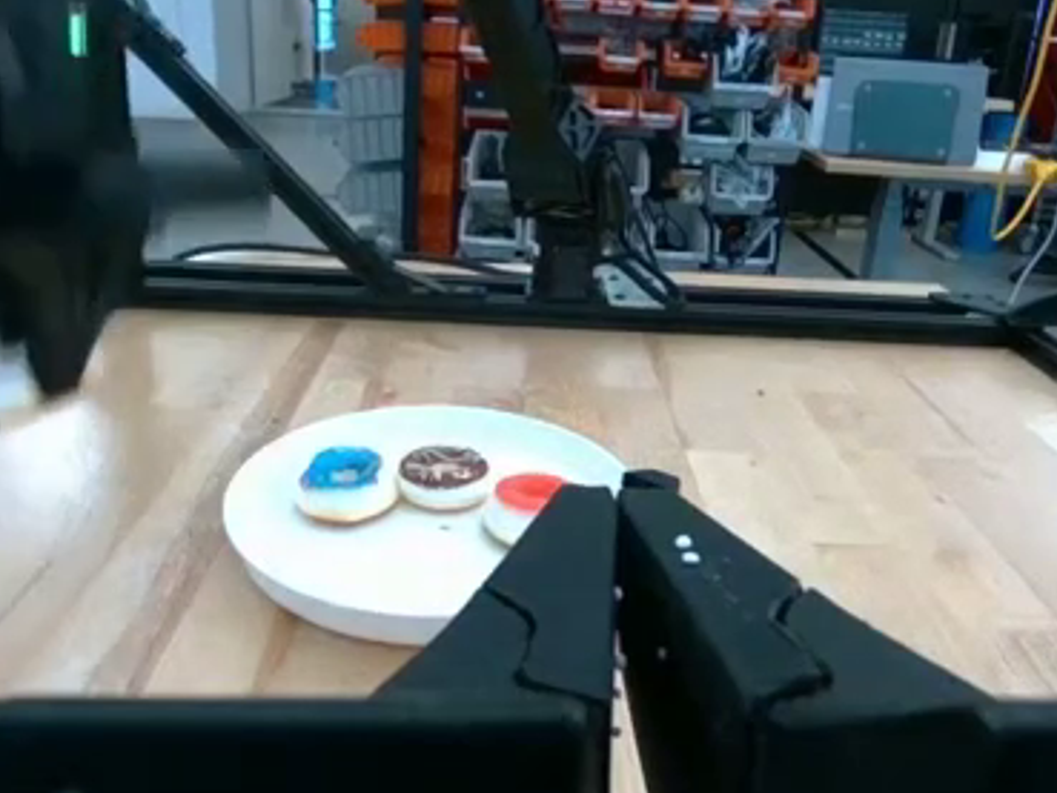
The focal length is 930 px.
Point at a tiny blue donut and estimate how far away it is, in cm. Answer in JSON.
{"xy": [348, 468], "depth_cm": 45.7}
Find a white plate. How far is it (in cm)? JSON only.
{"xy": [379, 576], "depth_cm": 39.6}
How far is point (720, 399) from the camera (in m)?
0.614
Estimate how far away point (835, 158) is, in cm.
202.2
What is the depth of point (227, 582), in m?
0.396
